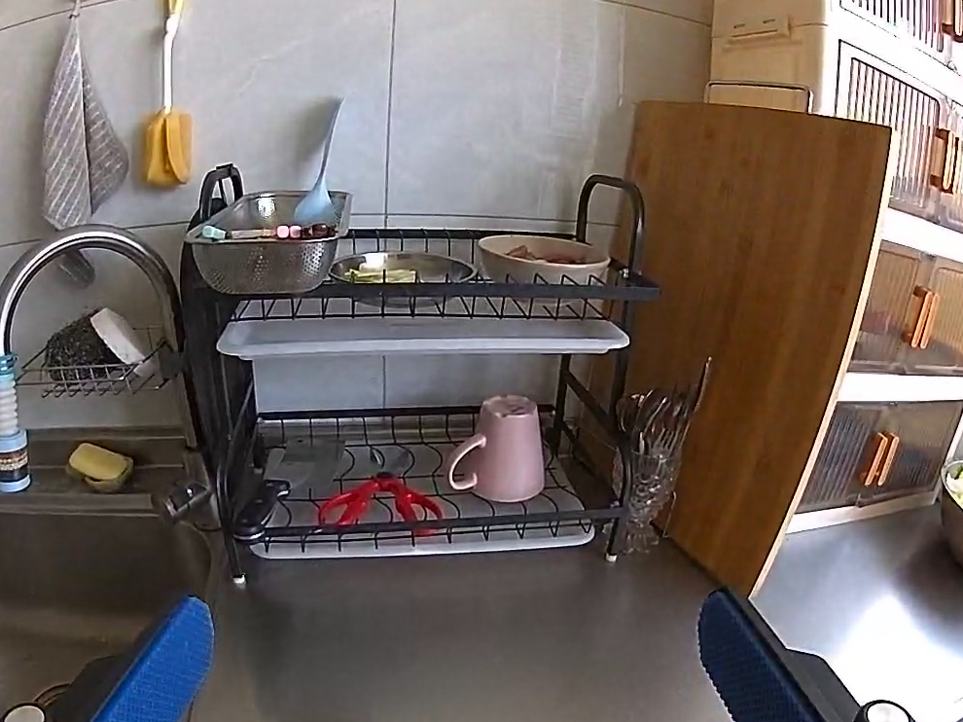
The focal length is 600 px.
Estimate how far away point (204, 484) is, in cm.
63.8
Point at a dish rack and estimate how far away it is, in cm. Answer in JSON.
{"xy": [337, 318], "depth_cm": 51.5}
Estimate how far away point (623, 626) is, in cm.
54.7
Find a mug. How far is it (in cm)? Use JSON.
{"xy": [509, 468], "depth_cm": 64.8}
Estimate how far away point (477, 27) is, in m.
0.579
